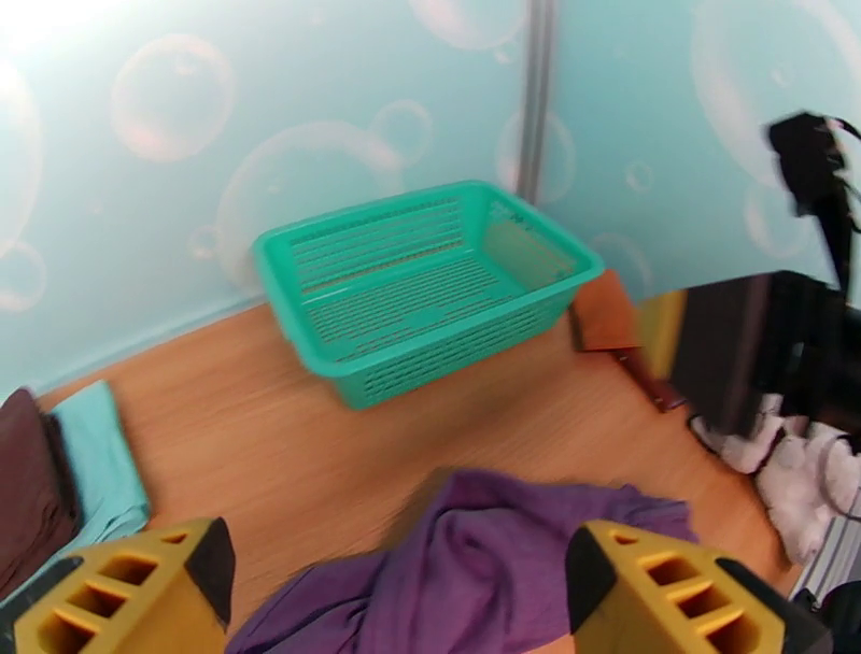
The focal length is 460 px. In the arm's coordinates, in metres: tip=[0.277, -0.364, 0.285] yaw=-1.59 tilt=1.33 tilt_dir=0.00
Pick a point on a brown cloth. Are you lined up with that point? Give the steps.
Brown cloth: pixel (40, 507)
Going straight down, the gripper lands: below the image
Offset right in the image ~ -0.357 m
Offset up in the image ~ 0.071 m
Image right, in the arm's axes = (cos(yaw), sin(yaw)) = (cos(-1.59), sin(-1.59)) = (-0.019, -1.000)
Image up, in the arm's axes = (-sin(yaw), cos(yaw)) = (1.000, -0.019)
Move = offset right * image right + offset up * image up = -0.357 * (-0.019, -1.000) + 0.071 * (1.000, -0.019) = (0.078, 0.356) m
Goal = tip + move = (0.277, -0.364) + (0.078, 0.356) = (0.355, -0.008) m
Distance to move = sqrt(0.078**2 + 0.356**2) = 0.364 m
Lined up (within 0.02 m)? 0.364 >= 0.02, so no
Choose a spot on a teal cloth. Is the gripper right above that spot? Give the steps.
Teal cloth: pixel (114, 505)
Going straight down, the gripper lands: below the image
Offset right in the image ~ -0.283 m
Offset up in the image ~ 0.105 m
Image right, in the arm's axes = (cos(yaw), sin(yaw)) = (cos(-1.59), sin(-1.59)) = (-0.019, -1.000)
Image up, in the arm's axes = (-sin(yaw), cos(yaw)) = (1.000, -0.019)
Move = offset right * image right + offset up * image up = -0.283 * (-0.019, -1.000) + 0.105 * (1.000, -0.019) = (0.110, 0.281) m
Goal = tip + move = (0.277, -0.364) + (0.110, 0.281) = (0.387, -0.083) m
Distance to move = sqrt(0.110**2 + 0.281**2) = 0.302 m
Lined up (within 0.02 m)? 0.302 >= 0.02, so no
